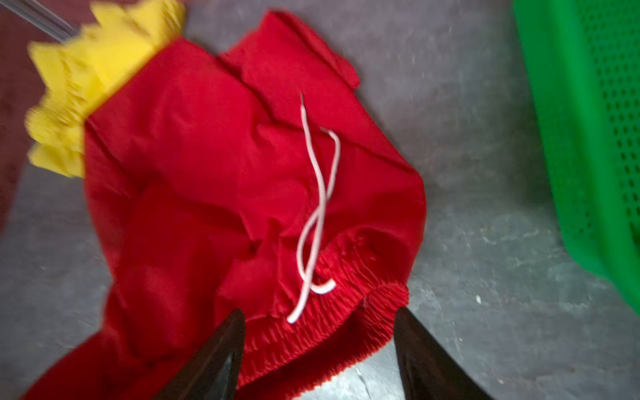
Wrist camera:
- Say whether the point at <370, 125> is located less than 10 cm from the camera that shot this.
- No.
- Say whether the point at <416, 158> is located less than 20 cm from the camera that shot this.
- No.
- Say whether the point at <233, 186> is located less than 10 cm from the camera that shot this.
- No.
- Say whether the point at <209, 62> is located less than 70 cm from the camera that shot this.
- Yes.
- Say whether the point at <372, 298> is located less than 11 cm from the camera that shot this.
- No.
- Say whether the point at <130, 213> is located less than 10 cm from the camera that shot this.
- No.
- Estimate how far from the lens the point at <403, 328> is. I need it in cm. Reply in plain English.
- The point at <403, 328> lies at roughly 8.5 cm from the camera.
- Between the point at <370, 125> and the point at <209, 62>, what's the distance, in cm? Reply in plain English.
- The segment joining the point at <370, 125> and the point at <209, 62> has a length of 24.3 cm.
